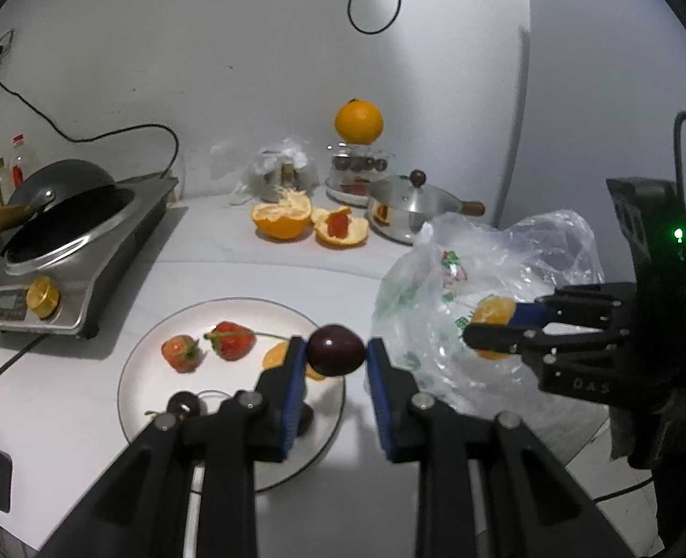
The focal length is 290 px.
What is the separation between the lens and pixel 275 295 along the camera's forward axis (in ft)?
1.072

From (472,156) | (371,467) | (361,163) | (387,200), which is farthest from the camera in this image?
(472,156)

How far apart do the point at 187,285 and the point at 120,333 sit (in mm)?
111

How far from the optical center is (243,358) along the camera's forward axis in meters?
0.238

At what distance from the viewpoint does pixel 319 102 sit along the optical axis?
0.553 metres

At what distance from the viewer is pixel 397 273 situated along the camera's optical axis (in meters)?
0.268

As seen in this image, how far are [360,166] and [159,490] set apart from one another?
568mm

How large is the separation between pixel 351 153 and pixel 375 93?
0.209 m

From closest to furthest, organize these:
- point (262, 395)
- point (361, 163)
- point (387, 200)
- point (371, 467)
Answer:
point (262, 395) → point (371, 467) → point (387, 200) → point (361, 163)

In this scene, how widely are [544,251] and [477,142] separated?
1.819 feet

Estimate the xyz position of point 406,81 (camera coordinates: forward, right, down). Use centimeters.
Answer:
(57.0, 16.2, -48.5)

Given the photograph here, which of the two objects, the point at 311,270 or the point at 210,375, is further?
the point at 311,270

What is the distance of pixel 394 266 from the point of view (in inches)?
10.99

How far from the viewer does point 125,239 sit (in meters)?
0.266

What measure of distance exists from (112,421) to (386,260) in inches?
15.31

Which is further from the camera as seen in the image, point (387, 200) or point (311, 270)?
point (387, 200)

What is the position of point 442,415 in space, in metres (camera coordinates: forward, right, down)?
(0.070, 0.028, 0.038)

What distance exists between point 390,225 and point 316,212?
135 millimetres

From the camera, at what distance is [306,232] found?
459 mm

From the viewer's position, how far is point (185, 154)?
52.5cm

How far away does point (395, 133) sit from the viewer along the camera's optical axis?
64.7 centimetres

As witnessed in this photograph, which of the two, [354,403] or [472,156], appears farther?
[472,156]

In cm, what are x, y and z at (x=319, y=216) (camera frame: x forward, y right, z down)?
(47.9, -4.0, -10.7)
